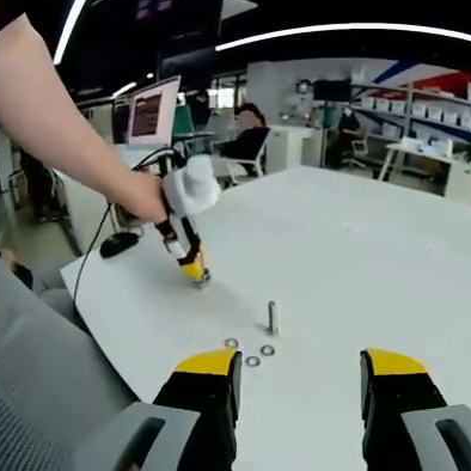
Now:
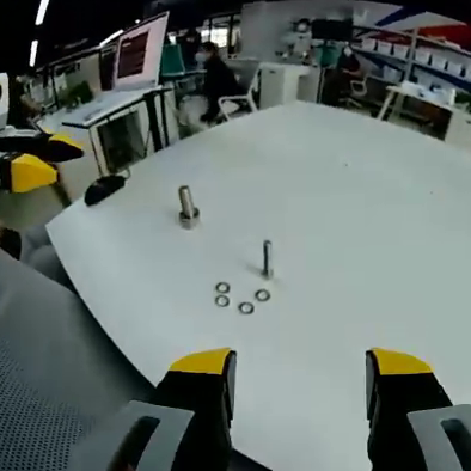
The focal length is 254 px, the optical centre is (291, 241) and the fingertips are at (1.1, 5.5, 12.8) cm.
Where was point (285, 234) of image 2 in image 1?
[289, 295]
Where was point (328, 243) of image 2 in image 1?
[329, 302]
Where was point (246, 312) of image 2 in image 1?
[252, 365]
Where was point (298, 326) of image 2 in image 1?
[300, 378]
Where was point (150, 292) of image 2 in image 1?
[162, 343]
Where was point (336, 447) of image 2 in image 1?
out of view
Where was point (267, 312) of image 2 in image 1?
[272, 367]
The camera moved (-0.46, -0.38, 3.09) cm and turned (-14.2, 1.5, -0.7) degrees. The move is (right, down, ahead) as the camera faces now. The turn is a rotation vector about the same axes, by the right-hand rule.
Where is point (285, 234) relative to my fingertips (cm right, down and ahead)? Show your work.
In image 1: (289, 295)
Lens distortion: small
Corrected for the turn = (289, 295) rotated by (14.2, -1.5, 0.7) degrees = (282, 231)
Parallax in x = 282 − 285 = -3 px, too small to triangulate
Depth ≈ 38.5 cm
Right of the camera = (x − centre x) × depth / focal length = (285 − 291) × 38.5 / 254 = -0.9 cm
Down from the camera = (y − centre y) × depth / focal length = (234 − 241) × 38.5 / 254 = -1.1 cm
Offset = (right, down, depth) − fingertips = (-0.9, -1.1, 38.5) − (1.1, 5.5, 12.8) = (-2.0, -6.6, 25.7) cm
Between the fingers? no
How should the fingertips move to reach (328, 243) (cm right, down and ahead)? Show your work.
In image 1: (329, 302)
Lens distortion: small
Corrected for the turn = (329, 302) rotated by (14.2, -1.5, 0.7) degrees = (321, 238)
Parallax in x = 321 − 328 = -7 px, too small to triangulate
Depth ≈ 37.8 cm
Right of the camera = (x − centre x) × depth / focal length = (328 − 291) × 37.8 / 254 = 5.5 cm
Down from the camera = (y − centre y) × depth / focal length = (243 − 241) × 37.8 / 254 = 0.3 cm
Offset = (right, down, depth) − fingertips = (5.5, 0.3, 37.8) − (1.1, 5.5, 12.8) = (4.4, -5.2, 25.0) cm
Between the fingers? no
